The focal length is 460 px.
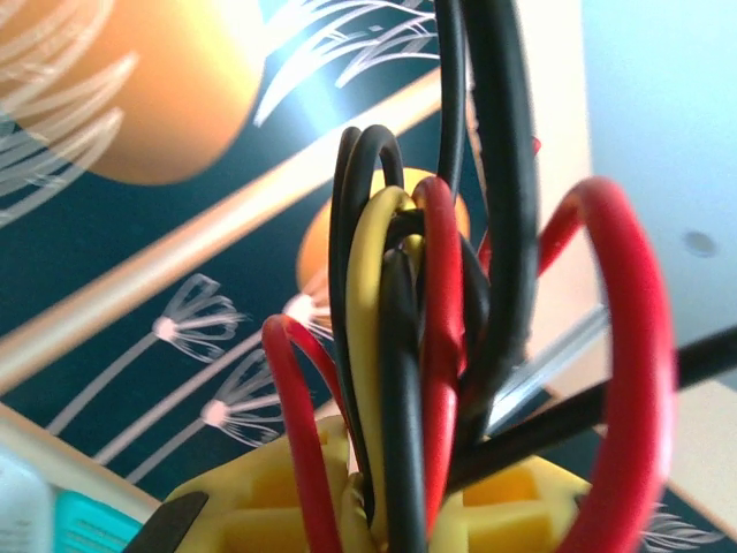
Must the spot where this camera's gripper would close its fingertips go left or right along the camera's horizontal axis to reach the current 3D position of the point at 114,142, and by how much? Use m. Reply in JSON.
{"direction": "left", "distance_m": 0.228}

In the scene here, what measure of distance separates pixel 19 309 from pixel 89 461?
0.701 feet

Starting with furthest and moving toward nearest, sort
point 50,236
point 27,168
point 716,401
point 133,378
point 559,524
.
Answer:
point 716,401
point 133,378
point 50,236
point 27,168
point 559,524

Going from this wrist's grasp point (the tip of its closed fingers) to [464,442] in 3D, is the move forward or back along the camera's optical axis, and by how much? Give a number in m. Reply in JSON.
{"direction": "back", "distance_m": 0.035}

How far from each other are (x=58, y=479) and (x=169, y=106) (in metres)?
0.43

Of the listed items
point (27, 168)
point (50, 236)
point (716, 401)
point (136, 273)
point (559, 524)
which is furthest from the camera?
point (716, 401)

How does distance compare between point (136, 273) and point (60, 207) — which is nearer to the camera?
point (60, 207)

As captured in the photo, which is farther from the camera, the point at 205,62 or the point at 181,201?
the point at 181,201

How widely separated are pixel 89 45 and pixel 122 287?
0.731 feet

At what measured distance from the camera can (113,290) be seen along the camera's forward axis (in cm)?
46.2

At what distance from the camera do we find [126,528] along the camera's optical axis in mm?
524

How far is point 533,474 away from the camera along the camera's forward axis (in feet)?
0.22

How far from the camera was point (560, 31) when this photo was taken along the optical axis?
58.9cm

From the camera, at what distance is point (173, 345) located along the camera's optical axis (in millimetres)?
520

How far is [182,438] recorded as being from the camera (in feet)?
1.91

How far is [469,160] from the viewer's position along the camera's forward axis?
60.5cm

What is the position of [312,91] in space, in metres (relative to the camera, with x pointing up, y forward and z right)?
(0.195, 0.473, -0.056)

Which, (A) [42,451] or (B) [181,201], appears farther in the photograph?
(A) [42,451]

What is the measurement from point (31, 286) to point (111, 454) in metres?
0.24

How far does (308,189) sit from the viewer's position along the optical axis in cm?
51.9

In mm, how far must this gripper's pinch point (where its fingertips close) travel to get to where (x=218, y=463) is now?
618

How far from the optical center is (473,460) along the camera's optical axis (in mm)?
58

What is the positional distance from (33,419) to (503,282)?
584 mm

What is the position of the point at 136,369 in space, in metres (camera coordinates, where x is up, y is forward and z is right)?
(-0.102, 0.511, -0.259)

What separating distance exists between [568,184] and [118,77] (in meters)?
0.64

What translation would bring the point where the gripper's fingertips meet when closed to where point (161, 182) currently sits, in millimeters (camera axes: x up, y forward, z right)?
(128, 347, -200)

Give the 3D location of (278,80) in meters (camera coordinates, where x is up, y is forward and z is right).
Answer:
(0.198, 0.451, -0.088)
